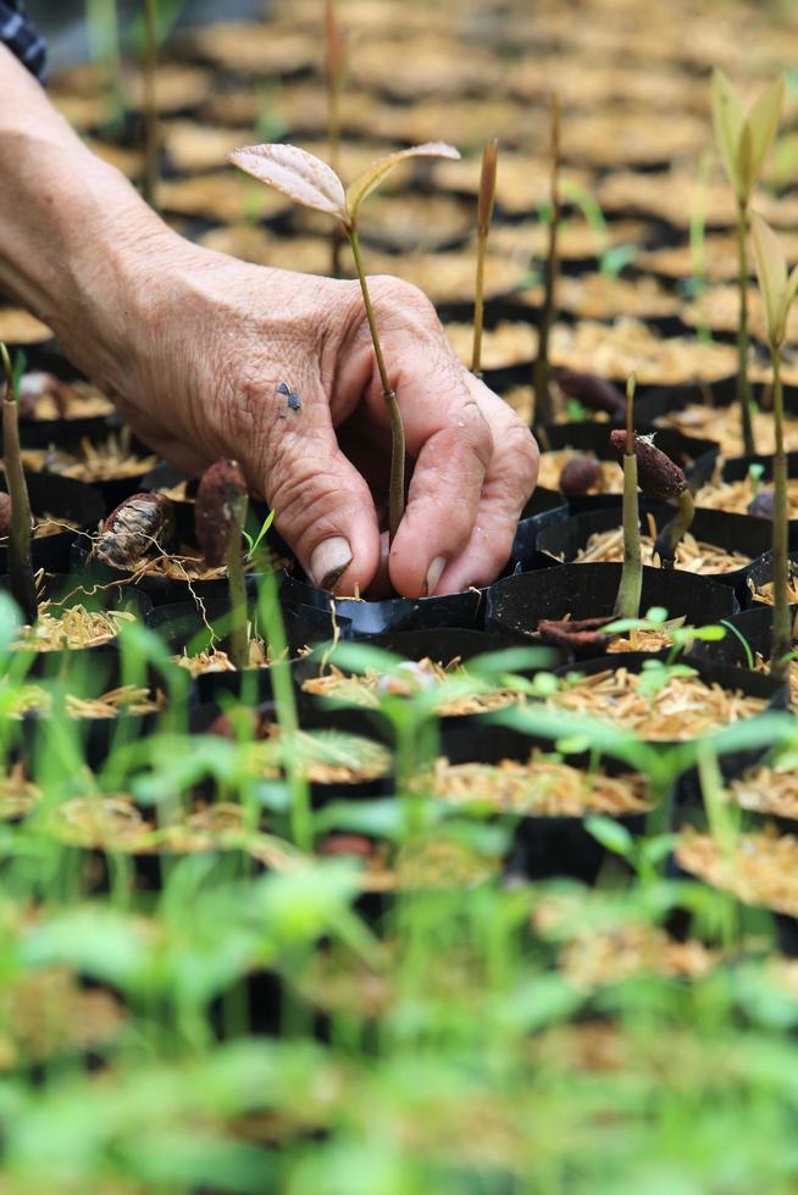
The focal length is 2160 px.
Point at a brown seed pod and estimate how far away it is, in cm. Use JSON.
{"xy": [220, 510], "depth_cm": 63.7}
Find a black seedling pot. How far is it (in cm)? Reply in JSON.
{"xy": [422, 650], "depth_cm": 69.5}
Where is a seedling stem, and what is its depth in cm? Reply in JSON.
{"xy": [780, 533], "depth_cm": 66.3}
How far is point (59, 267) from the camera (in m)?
0.815
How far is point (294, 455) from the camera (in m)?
0.723
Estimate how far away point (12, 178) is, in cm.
81.7
